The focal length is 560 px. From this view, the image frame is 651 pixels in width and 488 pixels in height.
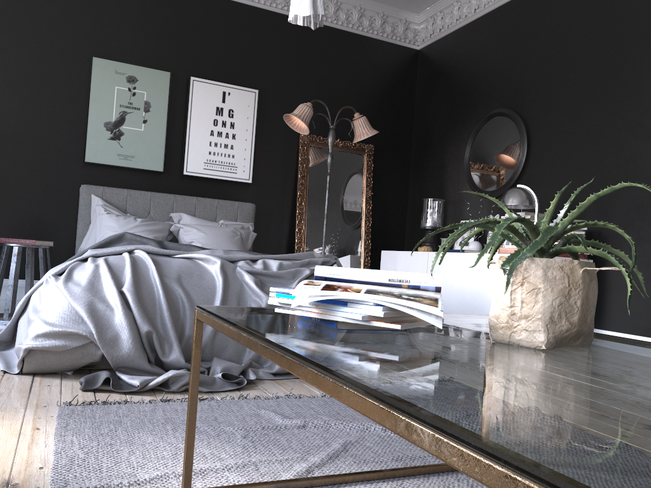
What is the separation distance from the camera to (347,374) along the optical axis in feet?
2.54

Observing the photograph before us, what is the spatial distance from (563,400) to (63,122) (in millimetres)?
5840

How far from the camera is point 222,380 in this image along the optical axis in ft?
9.89

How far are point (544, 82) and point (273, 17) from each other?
122 inches

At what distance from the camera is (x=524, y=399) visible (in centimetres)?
70

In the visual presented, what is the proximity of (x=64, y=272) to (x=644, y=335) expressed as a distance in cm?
407

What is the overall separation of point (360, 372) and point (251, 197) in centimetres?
572

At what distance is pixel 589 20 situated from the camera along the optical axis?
4.87 metres

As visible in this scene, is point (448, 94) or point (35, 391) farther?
point (448, 94)

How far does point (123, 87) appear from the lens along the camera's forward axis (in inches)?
226

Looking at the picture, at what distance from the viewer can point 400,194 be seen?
23.7 feet

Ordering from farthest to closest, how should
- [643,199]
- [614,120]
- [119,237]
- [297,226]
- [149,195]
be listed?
[297,226]
[149,195]
[614,120]
[643,199]
[119,237]

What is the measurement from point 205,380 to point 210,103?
398 centimetres

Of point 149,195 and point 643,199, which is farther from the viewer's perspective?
point 149,195

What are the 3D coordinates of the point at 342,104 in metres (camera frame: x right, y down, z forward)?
(0.21, -1.83, 6.84)

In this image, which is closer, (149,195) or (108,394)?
(108,394)

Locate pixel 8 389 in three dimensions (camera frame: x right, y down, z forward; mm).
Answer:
(-1503, 639, 2674)

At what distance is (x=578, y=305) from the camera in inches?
46.2

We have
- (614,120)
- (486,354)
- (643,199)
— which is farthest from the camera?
(614,120)

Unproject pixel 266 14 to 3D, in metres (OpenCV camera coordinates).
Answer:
(-0.67, -2.74, 6.41)

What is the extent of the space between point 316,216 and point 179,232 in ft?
5.60

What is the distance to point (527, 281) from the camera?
3.89 feet

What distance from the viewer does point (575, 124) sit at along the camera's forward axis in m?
4.93
